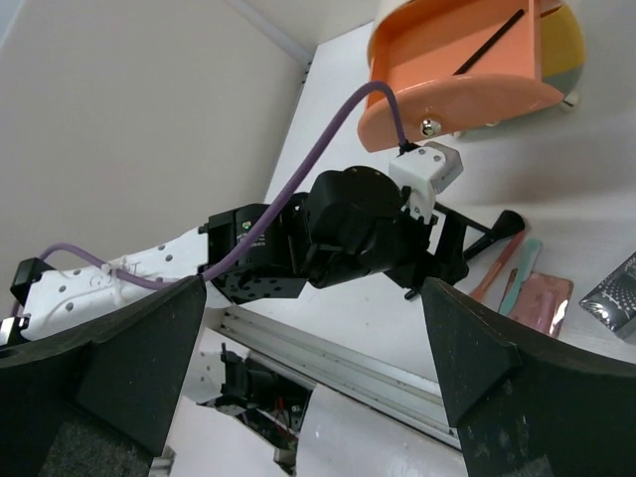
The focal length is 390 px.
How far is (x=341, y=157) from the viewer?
79.0 cm

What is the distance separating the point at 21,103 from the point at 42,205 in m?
0.180

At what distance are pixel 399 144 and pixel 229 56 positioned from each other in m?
0.714

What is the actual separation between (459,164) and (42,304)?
1.316 ft

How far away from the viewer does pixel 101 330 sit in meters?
0.090

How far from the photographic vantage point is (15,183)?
680mm

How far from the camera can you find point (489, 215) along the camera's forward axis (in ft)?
1.729

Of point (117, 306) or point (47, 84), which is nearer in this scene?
point (117, 306)

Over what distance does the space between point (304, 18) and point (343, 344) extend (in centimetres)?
77.1

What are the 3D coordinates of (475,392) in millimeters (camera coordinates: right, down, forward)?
(37, 39, 97)

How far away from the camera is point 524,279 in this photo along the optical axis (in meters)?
0.467

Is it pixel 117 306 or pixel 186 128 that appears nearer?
pixel 117 306

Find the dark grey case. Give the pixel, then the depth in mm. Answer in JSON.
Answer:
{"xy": [616, 293], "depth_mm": 369}

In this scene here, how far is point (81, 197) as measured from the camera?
746mm

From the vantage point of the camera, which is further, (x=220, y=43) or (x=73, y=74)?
(x=220, y=43)

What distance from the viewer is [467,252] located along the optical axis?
1.725 feet

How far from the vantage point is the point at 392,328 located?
577mm

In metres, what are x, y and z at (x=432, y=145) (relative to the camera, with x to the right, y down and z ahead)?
(0.102, -0.087, 0.377)
